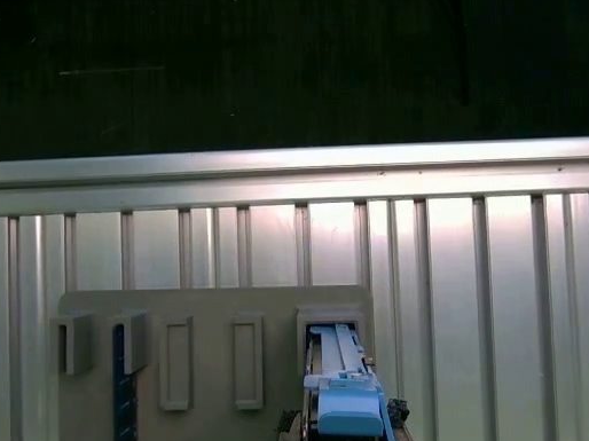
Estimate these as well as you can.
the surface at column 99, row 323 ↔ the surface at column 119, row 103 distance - 96.6 centimeters
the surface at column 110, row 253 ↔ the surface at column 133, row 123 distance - 90.9 centimeters
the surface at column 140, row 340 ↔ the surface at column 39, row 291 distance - 8.4 centimeters
